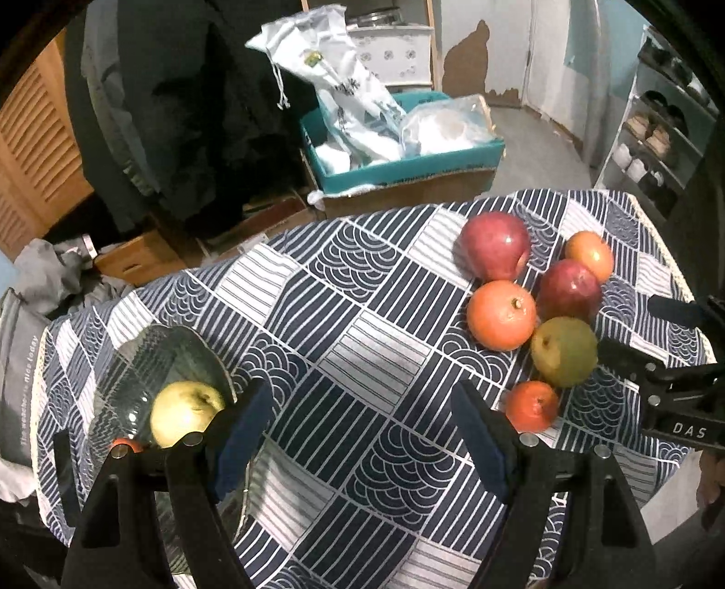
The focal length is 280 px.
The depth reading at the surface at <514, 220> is 9 in.
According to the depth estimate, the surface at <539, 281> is 11 in from the camera.
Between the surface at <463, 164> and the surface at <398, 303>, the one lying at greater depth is the surface at <463, 164>.
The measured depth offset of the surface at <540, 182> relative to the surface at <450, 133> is 19 in.
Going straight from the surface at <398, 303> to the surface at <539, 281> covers 7 in.
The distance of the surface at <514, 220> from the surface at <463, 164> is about 11 in.
